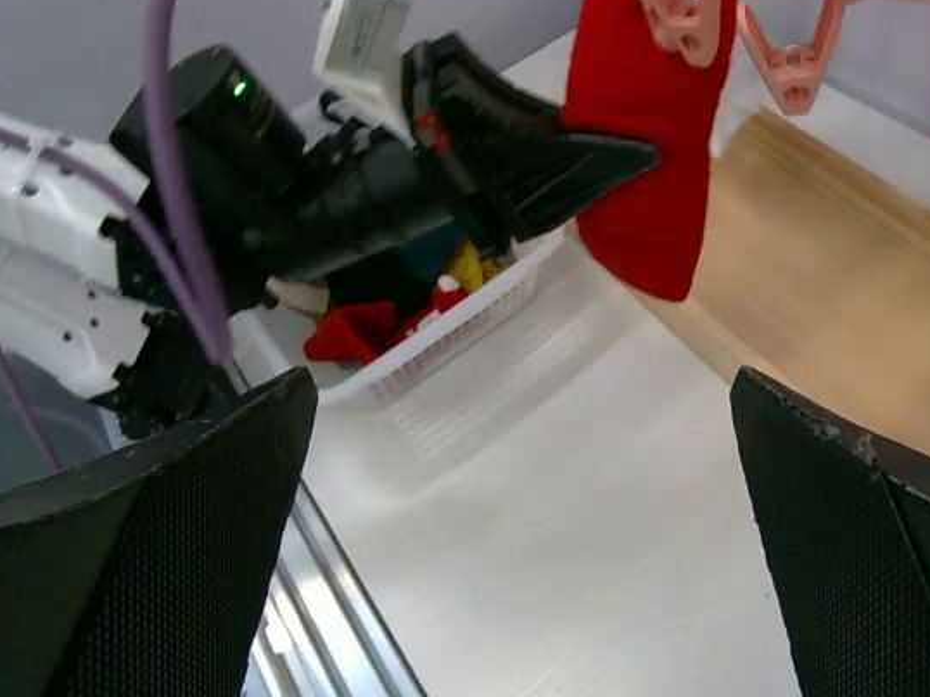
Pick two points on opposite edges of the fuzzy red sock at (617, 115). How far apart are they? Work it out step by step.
Physical size ≈ 7.4 cm
Edges: (563, 107), (710, 129)
Apparent size = √((710 − 563)² + (129 − 107)²) = 149 px
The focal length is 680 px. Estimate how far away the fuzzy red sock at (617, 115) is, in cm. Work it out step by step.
Distance = focal length × physical size ÷ apparent size = 680 × 7.4 ÷ 149 = 33.8 cm
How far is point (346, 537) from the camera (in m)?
0.550
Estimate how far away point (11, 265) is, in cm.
42.5
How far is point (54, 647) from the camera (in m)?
0.068
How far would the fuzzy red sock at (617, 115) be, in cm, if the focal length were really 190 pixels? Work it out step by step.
Distance = focal length × physical size ÷ apparent size = 190 × 7.4 ÷ 149 = 9.4 cm
